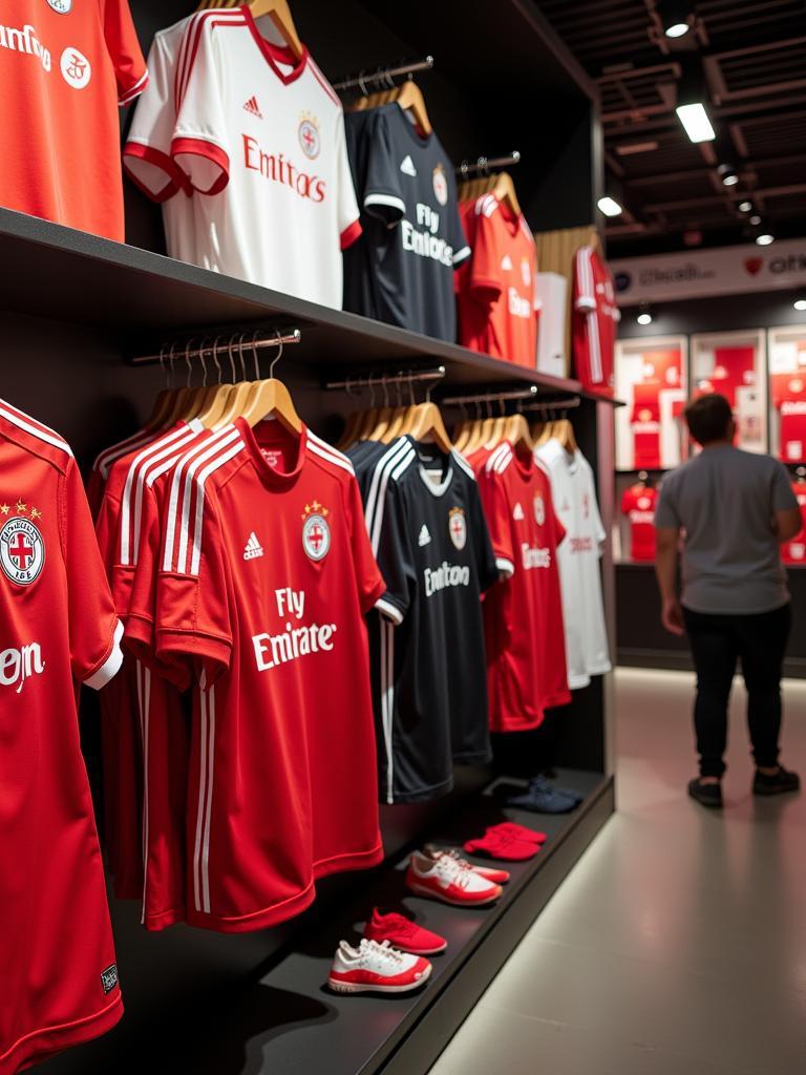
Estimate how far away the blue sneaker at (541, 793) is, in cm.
399.6
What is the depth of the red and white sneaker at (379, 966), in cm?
248.0
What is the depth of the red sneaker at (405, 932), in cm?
269.1
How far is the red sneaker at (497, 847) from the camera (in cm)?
344.1
